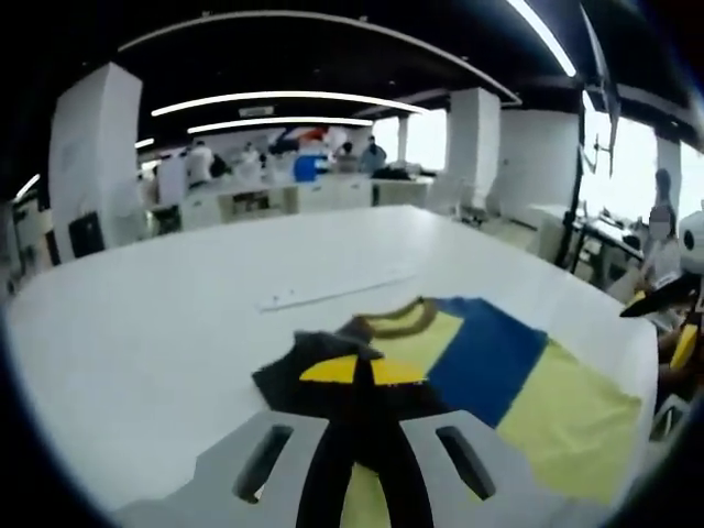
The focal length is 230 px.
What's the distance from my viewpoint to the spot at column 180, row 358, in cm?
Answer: Approximately 22.3 cm
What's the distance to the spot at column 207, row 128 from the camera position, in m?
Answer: Approximately 4.456 m
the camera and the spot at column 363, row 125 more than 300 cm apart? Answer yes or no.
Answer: Yes
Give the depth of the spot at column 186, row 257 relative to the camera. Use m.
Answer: Approximately 0.510 m
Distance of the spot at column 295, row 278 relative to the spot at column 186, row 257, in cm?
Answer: Approximately 35.7 cm
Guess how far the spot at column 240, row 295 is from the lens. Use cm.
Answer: Approximately 37.6 cm
